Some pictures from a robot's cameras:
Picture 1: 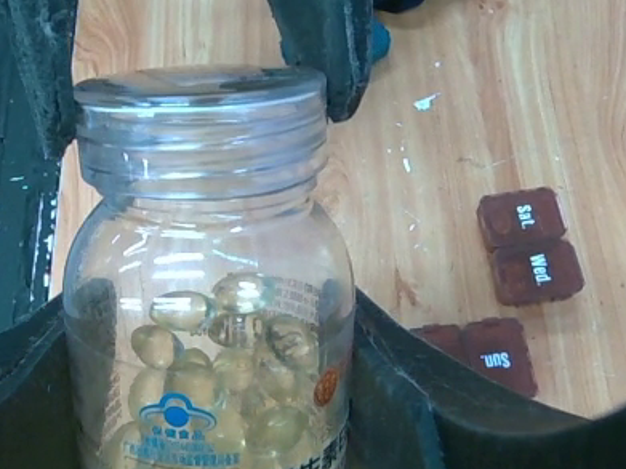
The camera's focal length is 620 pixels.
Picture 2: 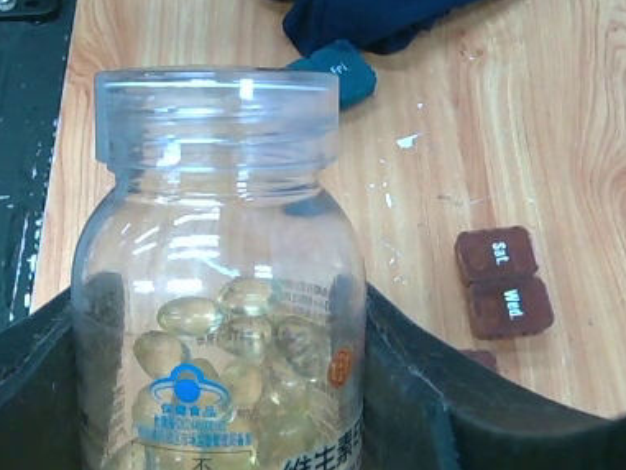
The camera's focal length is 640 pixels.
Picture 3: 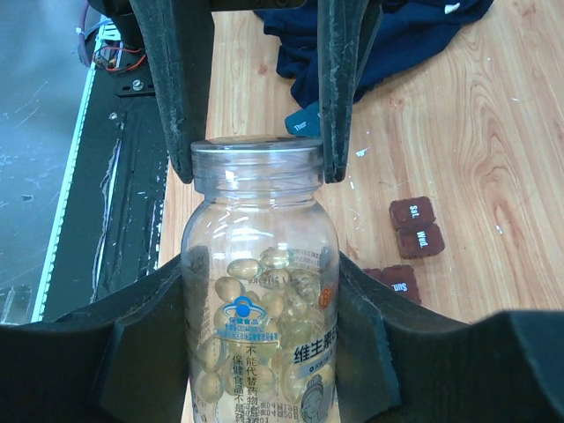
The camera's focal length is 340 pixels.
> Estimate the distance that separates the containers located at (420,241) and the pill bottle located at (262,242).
It comes to 0.272 meters.
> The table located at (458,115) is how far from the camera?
Approximately 0.393 meters.
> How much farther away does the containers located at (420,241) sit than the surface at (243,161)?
Depth difference is 0.236 meters.
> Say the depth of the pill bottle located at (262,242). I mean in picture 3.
The camera is 0.088 meters from the pill bottle located at (262,242).
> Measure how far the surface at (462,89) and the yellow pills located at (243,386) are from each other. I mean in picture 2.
roughly 0.363 meters
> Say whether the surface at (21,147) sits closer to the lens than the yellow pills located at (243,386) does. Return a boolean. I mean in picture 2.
false
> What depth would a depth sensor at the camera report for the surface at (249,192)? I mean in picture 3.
That's 0.089 meters.
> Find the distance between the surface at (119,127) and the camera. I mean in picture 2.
Depth: 0.087 meters.
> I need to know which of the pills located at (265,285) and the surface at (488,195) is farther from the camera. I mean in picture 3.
The surface at (488,195) lies farther out.
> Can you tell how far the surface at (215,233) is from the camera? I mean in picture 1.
It's roughly 0.087 meters from the lens.
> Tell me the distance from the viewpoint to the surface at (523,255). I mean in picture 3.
0.330 meters, roughly.
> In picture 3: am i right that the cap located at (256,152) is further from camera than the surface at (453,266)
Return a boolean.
false
